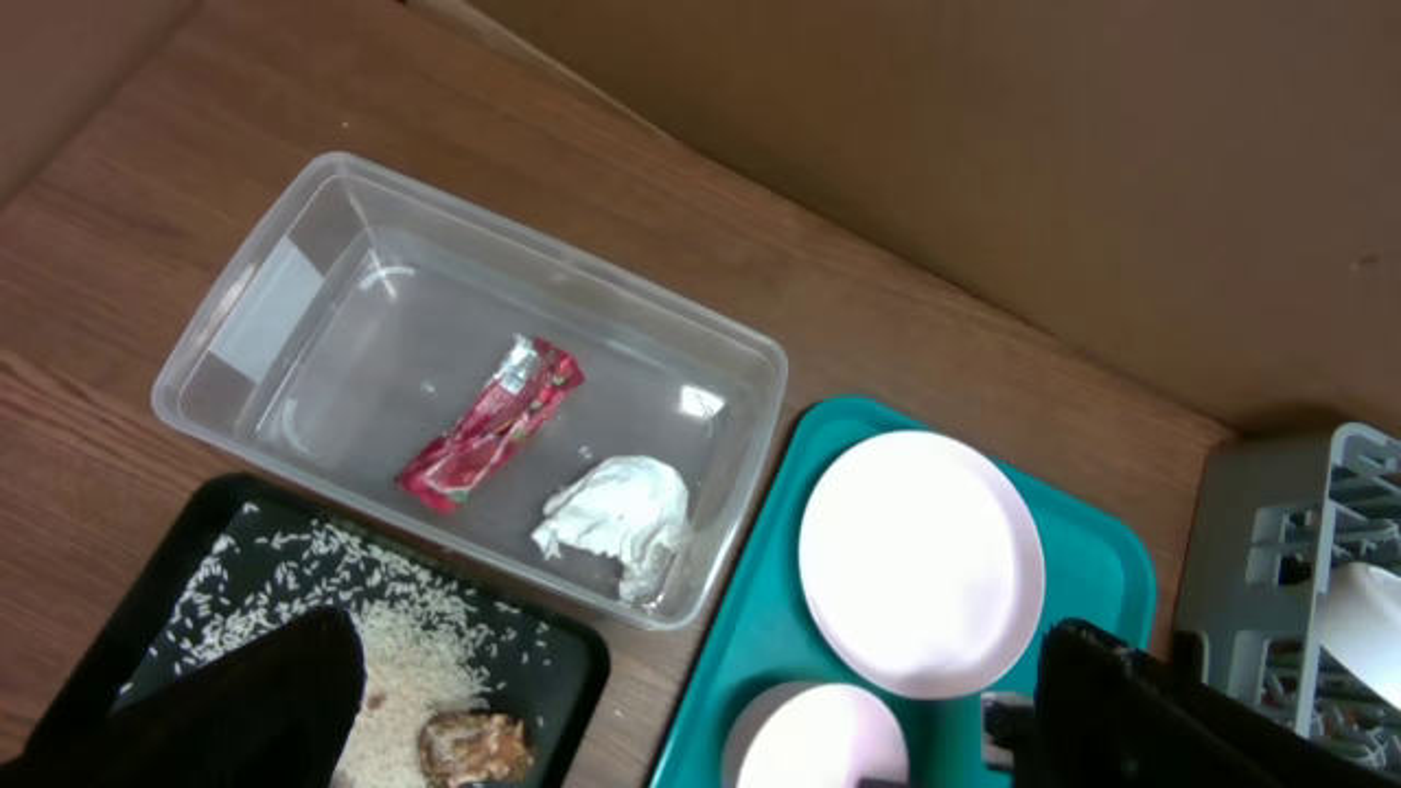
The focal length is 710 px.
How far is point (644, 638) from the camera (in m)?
0.478
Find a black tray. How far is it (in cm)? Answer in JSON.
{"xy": [548, 664], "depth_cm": 46.1}
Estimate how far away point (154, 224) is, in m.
0.498
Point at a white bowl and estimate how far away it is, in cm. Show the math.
Pixel: (922, 565)
Opposite edges: (921, 432), (921, 697)
Size in the image = 697 - 432 = 265 px
Physical size ~ 18.7 cm
Distance = focal length * physical size / size in the image = 710 * 18.7 / 265 = 50.1 cm
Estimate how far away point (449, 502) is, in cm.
46.5
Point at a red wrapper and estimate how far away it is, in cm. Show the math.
Pixel: (537, 375)
Opposite edges: (427, 503), (557, 349)
Size in the image = sqrt((557 - 427)**2 + (503 - 349)**2) = 202 px
Physical size ~ 13.1 cm
Distance = focal length * physical size / size in the image = 710 * 13.1 / 202 = 46.0 cm
